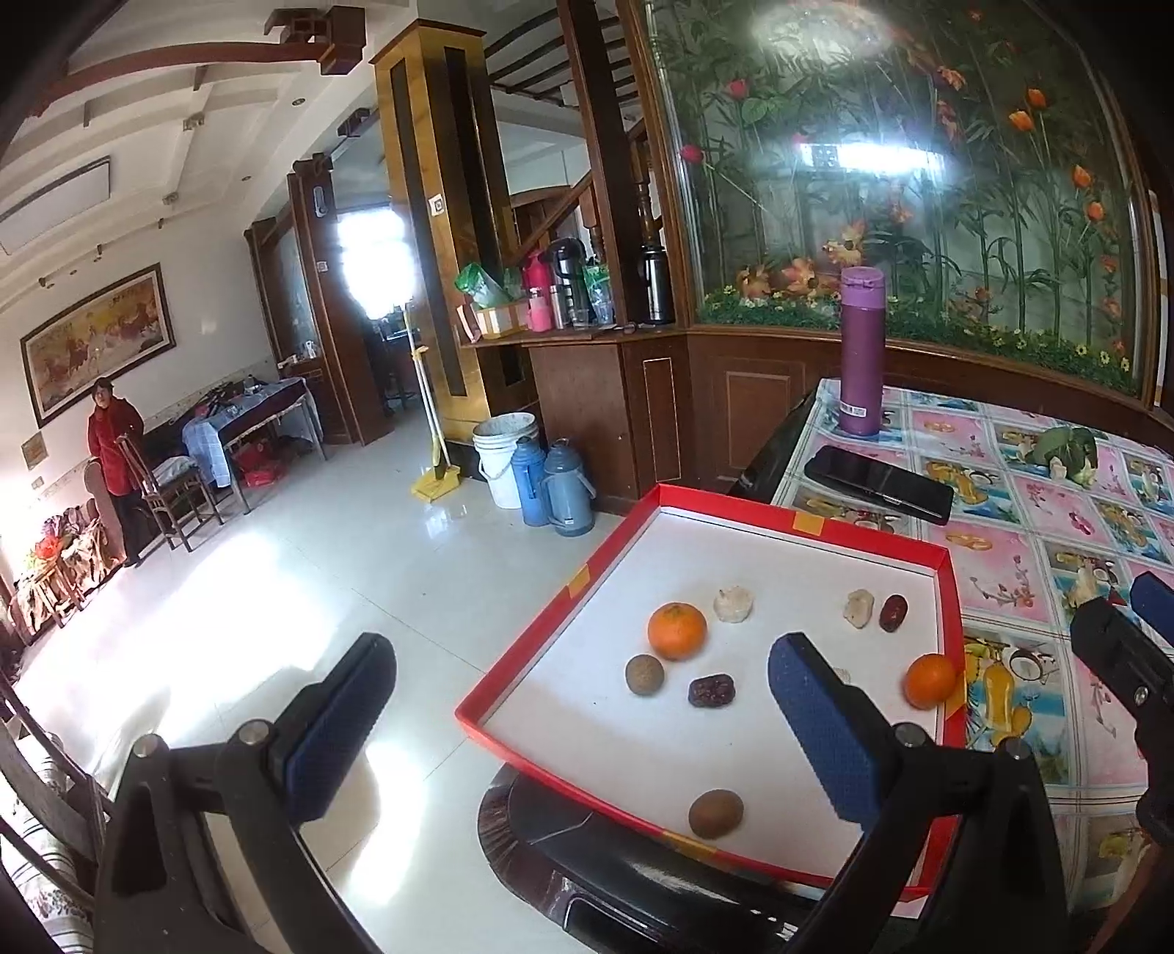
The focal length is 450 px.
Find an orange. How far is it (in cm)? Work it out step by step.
Position in the image: (679, 624)
Edges: (647, 631), (706, 631)
Size in pixels = 706 - 647 = 59 px
Real size ≈ 3.5 cm
Distance from the camera = focal length × real size / size in pixels = 450 × 3.5 / 59 = 26.7 cm
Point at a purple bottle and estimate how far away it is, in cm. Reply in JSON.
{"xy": [862, 286], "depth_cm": 42.8}
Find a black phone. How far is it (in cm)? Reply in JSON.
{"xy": [866, 478], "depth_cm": 40.4}
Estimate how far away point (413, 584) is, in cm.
168.4
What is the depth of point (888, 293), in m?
1.067
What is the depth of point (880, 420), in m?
0.518
